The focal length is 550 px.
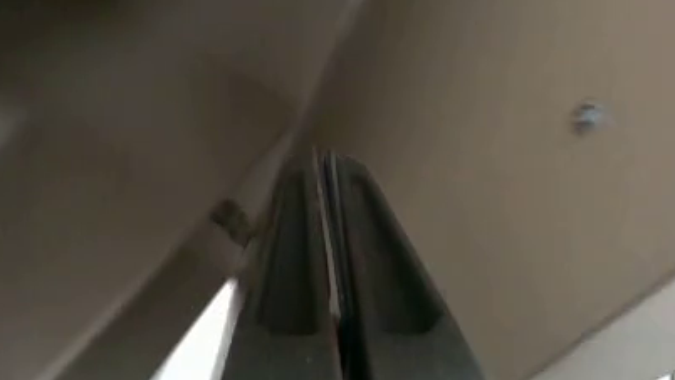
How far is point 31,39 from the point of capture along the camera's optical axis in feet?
1.613

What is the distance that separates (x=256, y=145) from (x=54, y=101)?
0.175 metres

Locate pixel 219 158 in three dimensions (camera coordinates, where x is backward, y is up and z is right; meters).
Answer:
(-0.462, 0.026, -0.101)

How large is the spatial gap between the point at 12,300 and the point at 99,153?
14.5 centimetres

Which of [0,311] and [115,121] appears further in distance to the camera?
[115,121]

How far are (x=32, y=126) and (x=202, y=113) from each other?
0.145 meters

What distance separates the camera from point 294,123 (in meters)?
0.541

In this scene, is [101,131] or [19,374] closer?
[19,374]

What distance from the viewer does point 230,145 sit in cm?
48.1

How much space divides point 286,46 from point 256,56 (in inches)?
1.43

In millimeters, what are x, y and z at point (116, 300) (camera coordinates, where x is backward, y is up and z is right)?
(-335, -69, -139)

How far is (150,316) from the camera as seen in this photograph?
0.652 meters

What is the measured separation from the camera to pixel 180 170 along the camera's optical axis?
1.425 ft

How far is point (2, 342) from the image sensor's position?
28.7cm

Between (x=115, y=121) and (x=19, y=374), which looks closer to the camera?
(x=19, y=374)

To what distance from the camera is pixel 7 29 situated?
0.491 meters

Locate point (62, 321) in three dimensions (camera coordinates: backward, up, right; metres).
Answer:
(-0.308, -0.077, -0.161)

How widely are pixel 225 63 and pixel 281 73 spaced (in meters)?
0.063

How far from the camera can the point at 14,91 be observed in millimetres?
435

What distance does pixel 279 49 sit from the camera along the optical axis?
0.528 metres

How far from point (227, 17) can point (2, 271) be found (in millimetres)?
319
